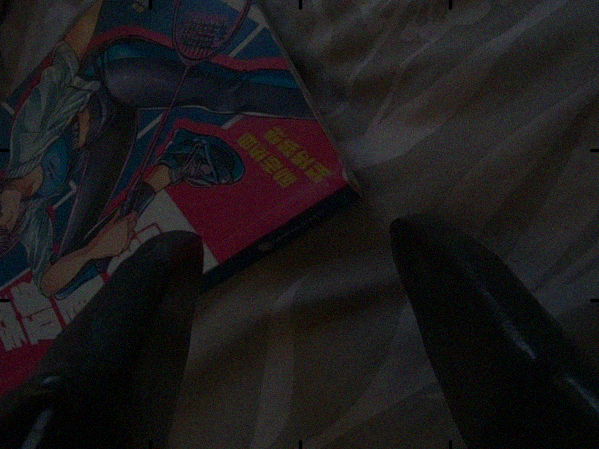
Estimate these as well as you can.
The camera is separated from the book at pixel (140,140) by 14.7 cm.
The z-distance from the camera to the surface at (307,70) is 12.6 cm.
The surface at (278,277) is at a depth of 11.7 cm.
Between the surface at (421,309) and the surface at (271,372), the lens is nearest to the surface at (421,309).
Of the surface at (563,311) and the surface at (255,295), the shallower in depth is the surface at (563,311).
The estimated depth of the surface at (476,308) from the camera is 6.4 cm.
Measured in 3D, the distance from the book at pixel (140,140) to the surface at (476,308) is 13.2 cm.
